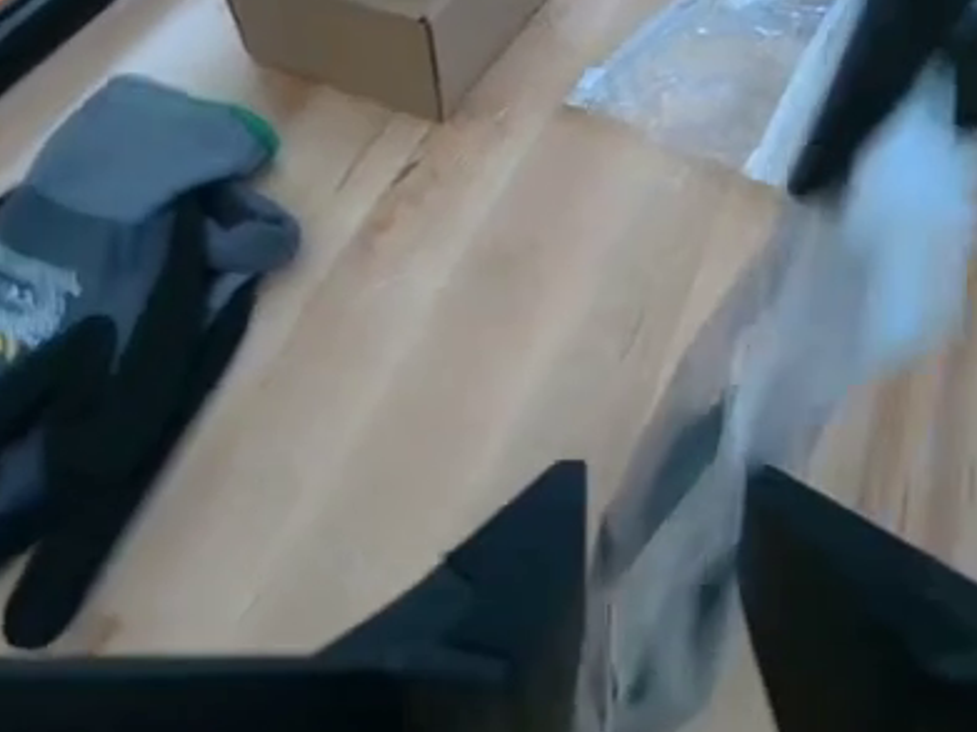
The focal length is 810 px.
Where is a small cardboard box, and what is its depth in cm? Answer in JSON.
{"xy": [396, 38], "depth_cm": 32.4}
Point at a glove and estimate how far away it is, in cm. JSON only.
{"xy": [6, 366], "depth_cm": 26.5}
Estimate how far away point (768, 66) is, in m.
0.369
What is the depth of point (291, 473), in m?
0.262
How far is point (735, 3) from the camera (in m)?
0.396
